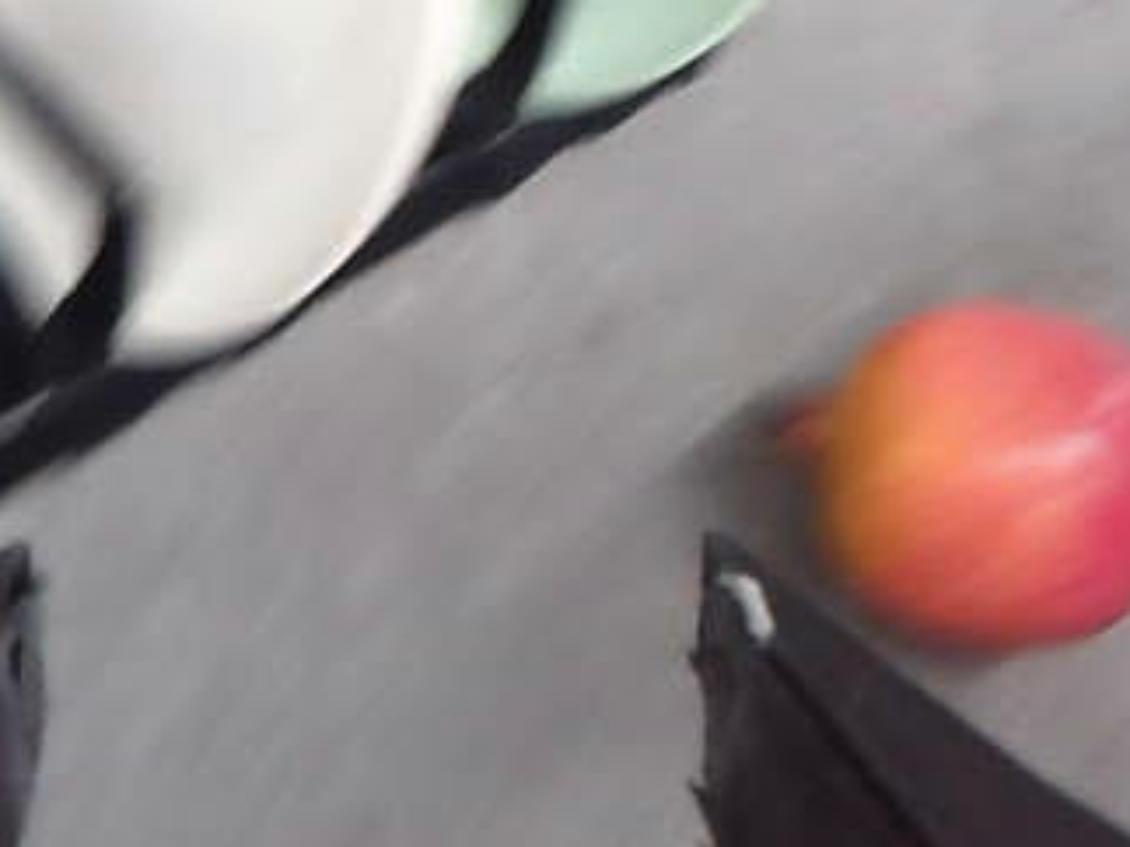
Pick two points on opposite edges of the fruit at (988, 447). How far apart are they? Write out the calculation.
True size ≈ 8.0 cm
Edge pixels: (951, 302), (1040, 644)
Size in the image = √((1040 - 951)² + (644 - 302)²) = 353 px
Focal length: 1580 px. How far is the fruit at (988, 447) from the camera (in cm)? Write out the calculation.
Depth = focal length × true size / size in the image = 1580 × 8.0 / 353 = 35.8 cm
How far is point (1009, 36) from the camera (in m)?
0.562
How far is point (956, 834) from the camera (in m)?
0.085
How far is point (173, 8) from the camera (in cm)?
41.0
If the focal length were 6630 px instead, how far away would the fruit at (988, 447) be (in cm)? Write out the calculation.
Depth = focal length × true size / size in the image = 6630 × 8.0 / 353 = 150.3 cm
